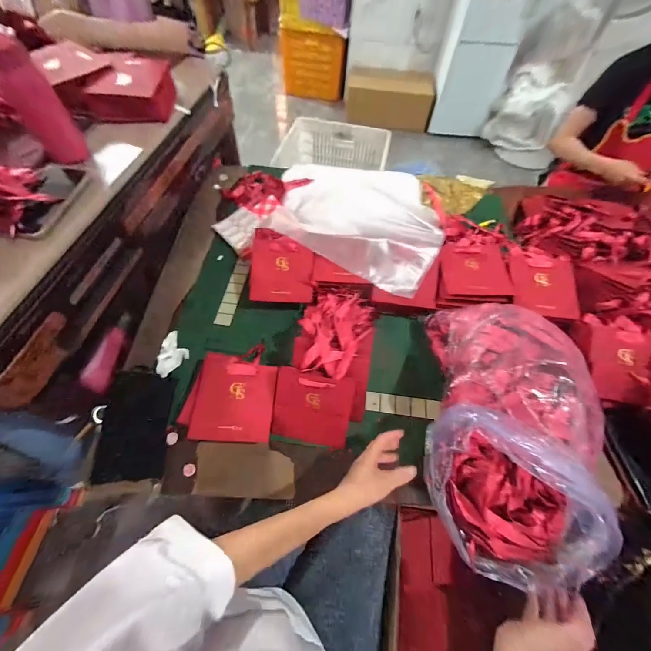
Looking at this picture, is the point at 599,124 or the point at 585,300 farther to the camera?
the point at 599,124

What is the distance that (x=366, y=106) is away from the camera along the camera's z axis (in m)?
2.171

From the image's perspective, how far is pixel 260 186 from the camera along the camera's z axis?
2.946ft

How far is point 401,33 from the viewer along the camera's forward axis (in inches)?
73.41

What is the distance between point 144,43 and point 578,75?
2.336 m

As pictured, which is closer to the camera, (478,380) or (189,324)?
(478,380)

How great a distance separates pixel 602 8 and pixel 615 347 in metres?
2.189

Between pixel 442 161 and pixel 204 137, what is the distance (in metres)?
1.925

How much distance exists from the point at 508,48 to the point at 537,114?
16.22 inches

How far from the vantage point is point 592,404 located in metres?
0.457

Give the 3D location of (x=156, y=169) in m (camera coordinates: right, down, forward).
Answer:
(-0.342, -0.317, 0.591)

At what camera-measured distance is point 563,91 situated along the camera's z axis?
1.620 metres

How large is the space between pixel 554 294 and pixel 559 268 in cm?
7.2

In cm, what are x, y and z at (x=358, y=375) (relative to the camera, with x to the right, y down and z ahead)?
(6.3, 9.4, 54.9)

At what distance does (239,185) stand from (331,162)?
79.0cm

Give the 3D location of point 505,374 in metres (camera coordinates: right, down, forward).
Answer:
(0.275, 0.074, 0.448)

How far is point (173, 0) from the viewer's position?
811 millimetres

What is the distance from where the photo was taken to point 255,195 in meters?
0.877

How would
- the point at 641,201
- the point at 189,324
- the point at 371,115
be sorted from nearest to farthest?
1. the point at 189,324
2. the point at 641,201
3. the point at 371,115

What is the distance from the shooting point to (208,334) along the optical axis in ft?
2.263

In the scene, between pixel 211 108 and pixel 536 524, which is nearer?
pixel 536 524

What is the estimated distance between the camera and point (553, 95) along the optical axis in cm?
163.4

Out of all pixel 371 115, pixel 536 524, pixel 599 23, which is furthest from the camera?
pixel 371 115
